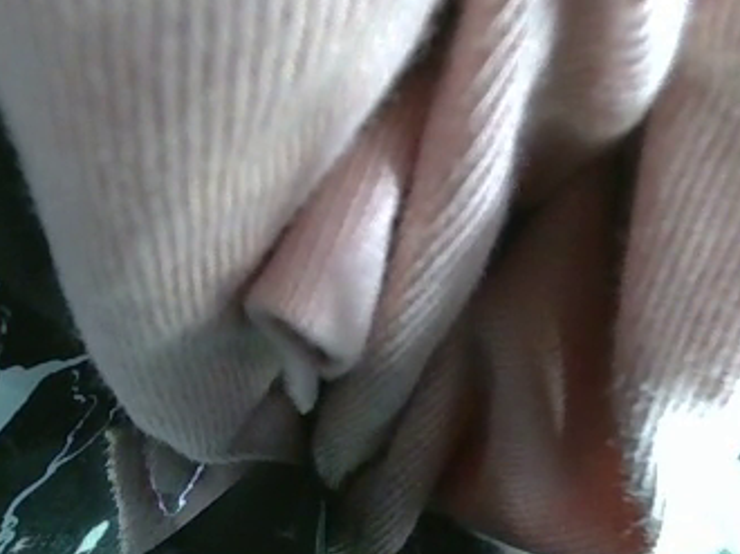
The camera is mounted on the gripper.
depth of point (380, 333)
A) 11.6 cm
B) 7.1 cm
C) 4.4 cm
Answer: B) 7.1 cm
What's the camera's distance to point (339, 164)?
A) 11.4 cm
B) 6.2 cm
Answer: B) 6.2 cm
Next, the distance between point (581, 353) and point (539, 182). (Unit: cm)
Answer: 1.5 cm.
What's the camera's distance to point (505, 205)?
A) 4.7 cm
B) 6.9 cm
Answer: B) 6.9 cm
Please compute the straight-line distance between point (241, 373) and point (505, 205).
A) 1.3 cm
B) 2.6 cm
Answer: B) 2.6 cm
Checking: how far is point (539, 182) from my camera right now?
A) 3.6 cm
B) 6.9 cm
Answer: B) 6.9 cm
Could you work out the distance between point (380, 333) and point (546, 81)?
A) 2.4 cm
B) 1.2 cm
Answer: A) 2.4 cm
